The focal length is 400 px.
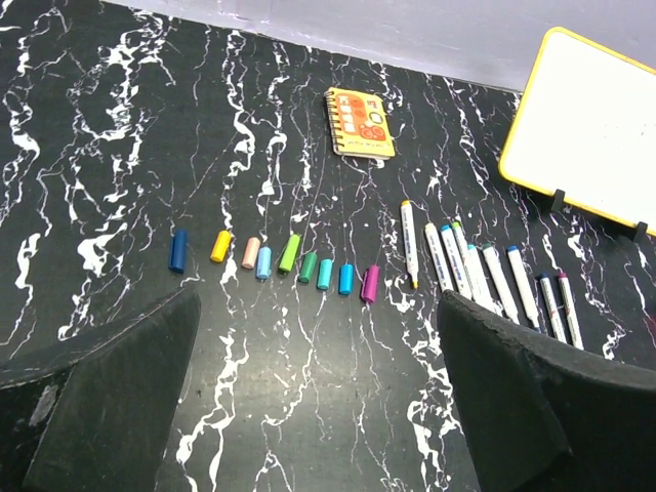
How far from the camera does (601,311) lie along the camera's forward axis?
526 mm

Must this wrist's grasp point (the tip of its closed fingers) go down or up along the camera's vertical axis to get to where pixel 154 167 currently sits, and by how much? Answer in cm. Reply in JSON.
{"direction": "up", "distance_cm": 10.5}

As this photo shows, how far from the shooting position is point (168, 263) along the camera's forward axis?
0.386 meters

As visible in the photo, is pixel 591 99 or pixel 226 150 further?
pixel 591 99

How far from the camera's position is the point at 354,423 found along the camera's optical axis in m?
0.375

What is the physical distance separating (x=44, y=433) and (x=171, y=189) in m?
0.382

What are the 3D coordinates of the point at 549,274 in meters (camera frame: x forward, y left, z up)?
(0.528, -0.303, -0.034)

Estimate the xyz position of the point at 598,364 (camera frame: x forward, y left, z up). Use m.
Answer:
(0.081, -0.057, -0.024)

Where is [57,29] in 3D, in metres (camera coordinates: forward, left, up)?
(0.466, 0.308, 0.257)

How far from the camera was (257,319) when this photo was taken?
390 mm

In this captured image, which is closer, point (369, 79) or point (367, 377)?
point (367, 377)

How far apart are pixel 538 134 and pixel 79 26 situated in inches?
23.57

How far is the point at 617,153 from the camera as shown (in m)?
0.560

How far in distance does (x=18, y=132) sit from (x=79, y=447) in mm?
439

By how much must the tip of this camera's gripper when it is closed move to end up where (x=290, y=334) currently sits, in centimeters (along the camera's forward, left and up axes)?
(24.4, 2.8, -6.5)

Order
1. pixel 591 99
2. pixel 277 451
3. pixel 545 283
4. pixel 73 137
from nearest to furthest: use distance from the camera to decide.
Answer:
pixel 277 451 → pixel 73 137 → pixel 545 283 → pixel 591 99

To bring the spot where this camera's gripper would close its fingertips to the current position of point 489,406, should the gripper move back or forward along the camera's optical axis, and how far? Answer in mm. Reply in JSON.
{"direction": "back", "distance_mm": 48}

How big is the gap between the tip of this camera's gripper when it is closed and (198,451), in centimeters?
25.4

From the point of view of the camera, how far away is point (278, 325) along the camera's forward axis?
0.394 metres

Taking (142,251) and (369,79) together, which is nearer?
(142,251)

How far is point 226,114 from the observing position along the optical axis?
1.586 ft

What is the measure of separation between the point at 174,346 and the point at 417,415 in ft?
1.091

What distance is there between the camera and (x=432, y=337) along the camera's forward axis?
0.437 m

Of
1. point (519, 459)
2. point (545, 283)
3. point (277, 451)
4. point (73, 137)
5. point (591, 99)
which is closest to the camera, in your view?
point (519, 459)

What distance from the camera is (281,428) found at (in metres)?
0.355

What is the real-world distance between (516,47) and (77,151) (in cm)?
63.5

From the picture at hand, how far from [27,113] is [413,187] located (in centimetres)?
44.2
